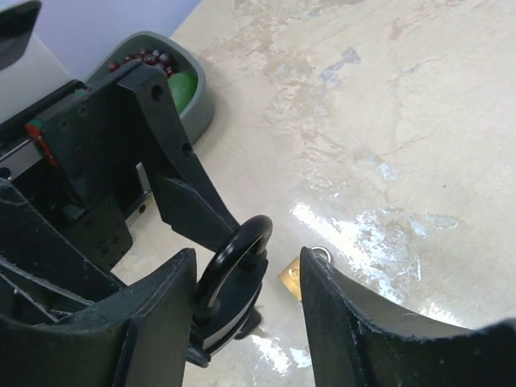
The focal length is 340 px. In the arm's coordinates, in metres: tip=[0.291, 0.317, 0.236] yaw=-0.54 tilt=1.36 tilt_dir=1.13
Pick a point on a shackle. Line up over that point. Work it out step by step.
Shackle: at (240, 248)
Going straight down, the gripper lands at: (250, 257)
Offset right in the picture ~ 0.008 m (measured parallel to the ground, though from here the point appears left of the landing spot)
Offset up in the picture ~ -0.006 m (measured parallel to the ground, though from here the point appears above the landing spot)
Picture right, in the arm's axes = (cos(yaw), sin(yaw)) = (cos(-0.54), sin(-0.54)) = (0.858, -0.514)
Picture up, in the arm's axes = (-sin(yaw), cos(yaw)) = (0.514, 0.858)
Move = offset right * picture right + offset up * picture up = 0.008 * (0.858, -0.514) + (-0.006) * (0.514, 0.858) = (0.004, -0.009) m
Goal = tip + move = (0.291, 0.317) + (0.004, -0.009) = (0.295, 0.308) m
Distance to move = sqrt(0.004**2 + (-0.009)**2) = 0.010 m
Lined up before the move (within 0.02 m)? 0.010 < 0.02, so yes
